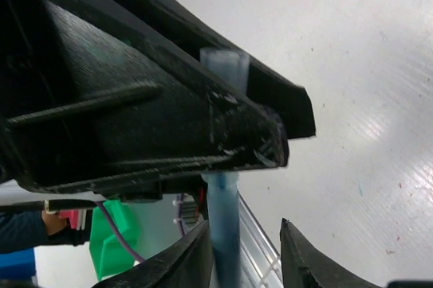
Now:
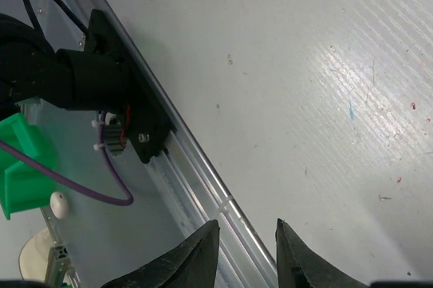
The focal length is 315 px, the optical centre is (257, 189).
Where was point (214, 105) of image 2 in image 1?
[265, 187]
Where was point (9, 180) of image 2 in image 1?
[105, 249]
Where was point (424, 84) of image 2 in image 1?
[404, 171]
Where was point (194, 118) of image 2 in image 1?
[251, 197]
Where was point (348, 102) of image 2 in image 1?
[358, 183]
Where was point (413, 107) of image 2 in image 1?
[400, 186]
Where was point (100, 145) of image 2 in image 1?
[178, 219]
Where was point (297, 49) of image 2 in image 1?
[321, 149]
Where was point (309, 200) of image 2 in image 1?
[337, 256]
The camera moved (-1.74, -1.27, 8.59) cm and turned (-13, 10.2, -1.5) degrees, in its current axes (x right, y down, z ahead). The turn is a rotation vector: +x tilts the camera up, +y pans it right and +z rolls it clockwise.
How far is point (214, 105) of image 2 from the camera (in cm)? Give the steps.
Match in image 1: (265, 187)
Lens distortion: small
Corrected for the turn = (265, 187) rotated by (13, -10.2, 1.5) degrees = (209, 113)
Disparity in y = 113 - 105 = 8 px, too small to triangulate
Estimated depth ≈ 28.1 cm
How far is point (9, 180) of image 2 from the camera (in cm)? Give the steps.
Match in image 1: (105, 249)
Lens distortion: too large to triangulate
Estimated depth ≈ 57.0 cm
